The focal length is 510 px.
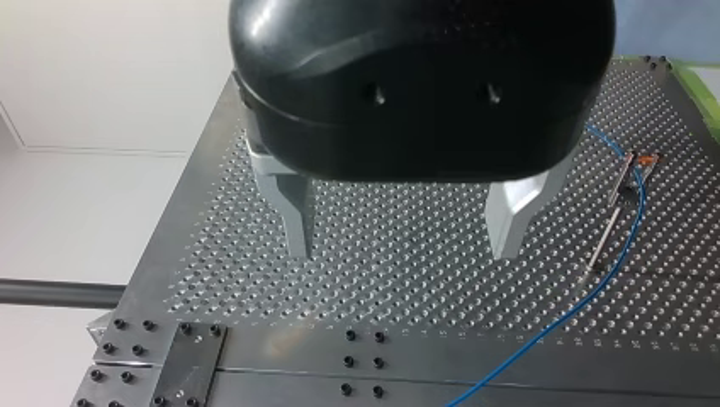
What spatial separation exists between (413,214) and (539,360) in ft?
0.789

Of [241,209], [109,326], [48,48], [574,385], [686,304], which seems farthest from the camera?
[48,48]

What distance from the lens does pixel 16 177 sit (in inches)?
69.10

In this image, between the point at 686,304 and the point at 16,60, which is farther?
the point at 16,60

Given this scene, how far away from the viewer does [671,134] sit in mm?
815

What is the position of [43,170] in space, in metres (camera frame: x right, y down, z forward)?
(-1.108, -0.169, 1.780)

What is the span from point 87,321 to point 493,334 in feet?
4.215

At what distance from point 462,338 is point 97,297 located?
424mm

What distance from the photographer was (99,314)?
146.9 cm

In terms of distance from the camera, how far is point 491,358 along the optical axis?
0.524 meters

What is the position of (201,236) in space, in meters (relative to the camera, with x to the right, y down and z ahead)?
(-0.203, 0.021, 0.638)

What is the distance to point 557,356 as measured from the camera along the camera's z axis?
0.526 meters

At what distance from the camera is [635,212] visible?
68.4 cm

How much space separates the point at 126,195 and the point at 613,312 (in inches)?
61.08

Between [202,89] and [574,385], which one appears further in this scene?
[202,89]

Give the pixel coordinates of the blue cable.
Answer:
(641, 214)

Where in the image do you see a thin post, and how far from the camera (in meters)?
(605, 238), 0.581 meters

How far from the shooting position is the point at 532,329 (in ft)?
1.802

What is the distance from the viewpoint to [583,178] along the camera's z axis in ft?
2.409
